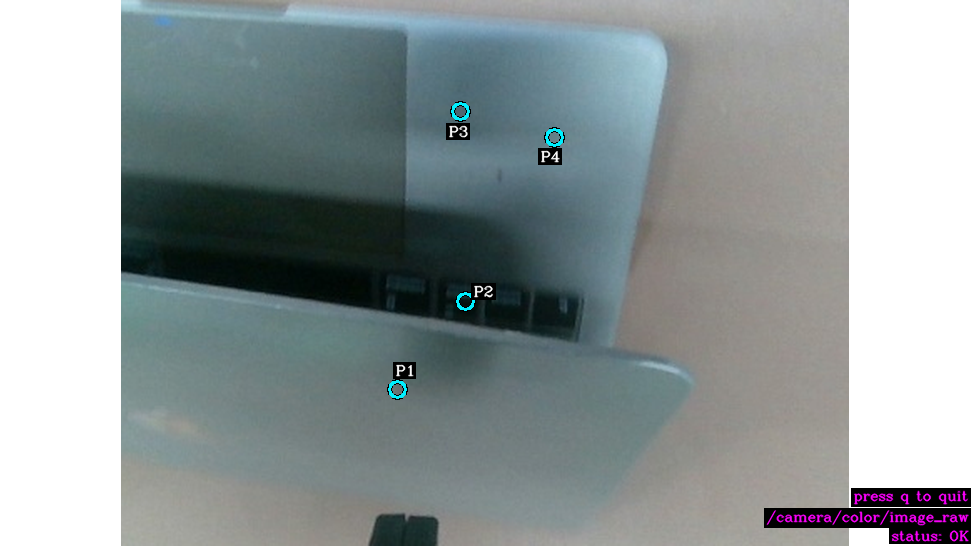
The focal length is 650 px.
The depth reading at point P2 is 25.2 centimetres.
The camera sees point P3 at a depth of 22.4 centimetres.
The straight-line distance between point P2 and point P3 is 7.2 centimetres.
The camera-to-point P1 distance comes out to 21.1 centimetres.
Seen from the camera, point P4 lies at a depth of 22.3 centimetres.
